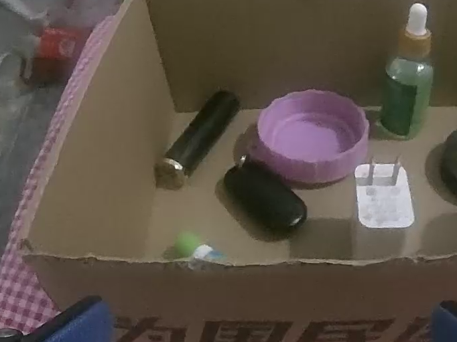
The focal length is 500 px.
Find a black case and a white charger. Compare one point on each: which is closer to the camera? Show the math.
Black case: pixel (264, 202), depth ≈ 29.3 cm
White charger: pixel (382, 195), depth ≈ 24.7 cm
Comparison: 24.7 < 29.3
Closer: white charger
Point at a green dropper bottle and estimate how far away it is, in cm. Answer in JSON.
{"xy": [408, 80], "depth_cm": 30.4}
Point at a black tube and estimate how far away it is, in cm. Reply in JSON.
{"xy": [200, 140], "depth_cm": 32.5}
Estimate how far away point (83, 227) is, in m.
0.206
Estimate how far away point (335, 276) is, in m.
0.156
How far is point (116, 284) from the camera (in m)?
0.164
